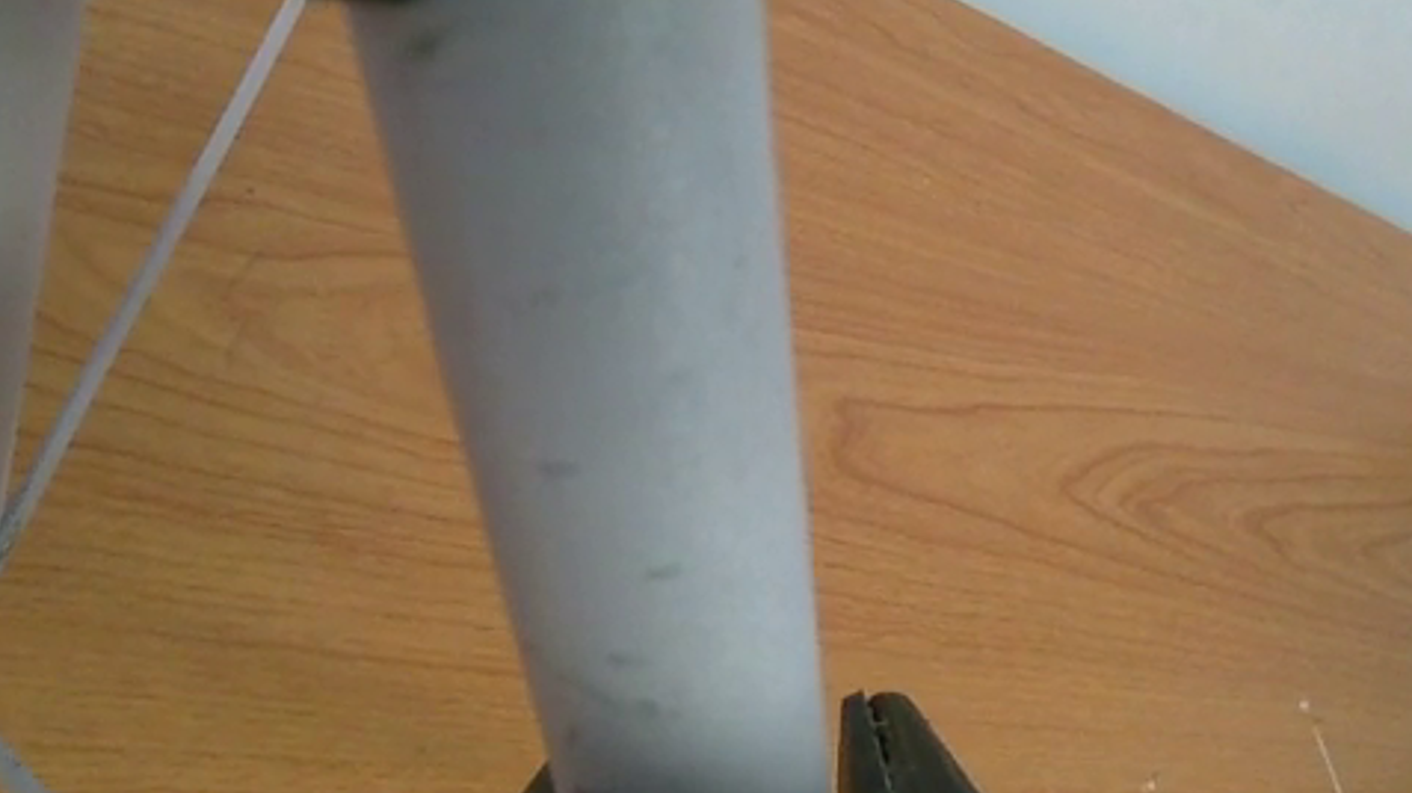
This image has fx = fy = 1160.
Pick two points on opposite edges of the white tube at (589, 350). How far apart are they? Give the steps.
True size ≈ 1.3 cm
Opposite edges: (442, 363), (787, 333)
Size in the image = √((787 - 442)² + (363 - 333)²) = 346 px
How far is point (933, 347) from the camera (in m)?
0.354
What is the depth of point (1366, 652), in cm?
41.7
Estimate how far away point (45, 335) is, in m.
0.215
